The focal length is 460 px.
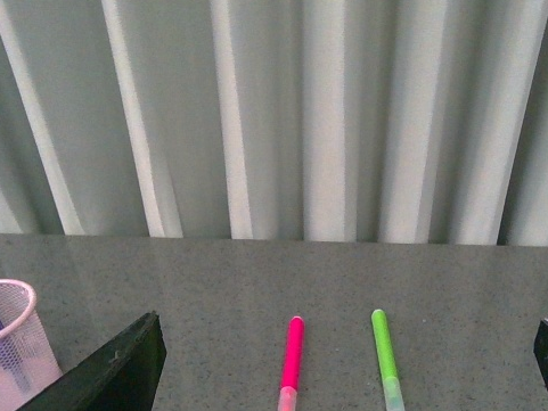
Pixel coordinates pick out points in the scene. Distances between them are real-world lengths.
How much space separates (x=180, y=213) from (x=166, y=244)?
0.164 ft

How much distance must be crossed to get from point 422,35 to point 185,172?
0.360 m

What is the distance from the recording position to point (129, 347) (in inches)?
3.38

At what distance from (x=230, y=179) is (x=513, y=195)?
15.63 inches

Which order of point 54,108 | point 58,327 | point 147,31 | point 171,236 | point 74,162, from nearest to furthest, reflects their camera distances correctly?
point 58,327, point 147,31, point 54,108, point 74,162, point 171,236

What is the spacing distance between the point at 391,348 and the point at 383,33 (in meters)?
0.375

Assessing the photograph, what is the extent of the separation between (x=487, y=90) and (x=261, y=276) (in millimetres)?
365

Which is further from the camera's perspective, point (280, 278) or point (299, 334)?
point (280, 278)

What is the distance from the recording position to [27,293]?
1.275ft

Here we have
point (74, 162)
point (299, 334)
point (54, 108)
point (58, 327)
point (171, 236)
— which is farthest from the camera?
point (171, 236)

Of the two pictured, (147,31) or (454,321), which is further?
(147,31)

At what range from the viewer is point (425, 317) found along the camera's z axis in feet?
1.614

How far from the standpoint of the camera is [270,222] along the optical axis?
2.226 ft

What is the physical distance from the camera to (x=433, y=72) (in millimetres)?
525

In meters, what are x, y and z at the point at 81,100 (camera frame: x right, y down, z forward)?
(-0.252, -0.137, 0.617)

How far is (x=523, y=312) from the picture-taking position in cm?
49.4

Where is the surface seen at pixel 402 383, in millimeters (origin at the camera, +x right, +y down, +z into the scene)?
(120, 166, 409)

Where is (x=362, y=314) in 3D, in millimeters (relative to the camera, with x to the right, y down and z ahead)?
(100, 124, 502)

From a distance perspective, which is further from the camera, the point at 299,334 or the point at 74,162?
the point at 74,162

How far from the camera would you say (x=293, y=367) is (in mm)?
421

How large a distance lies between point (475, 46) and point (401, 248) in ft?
0.920

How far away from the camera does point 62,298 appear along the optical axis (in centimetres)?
56.3

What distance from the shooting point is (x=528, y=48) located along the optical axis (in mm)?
491
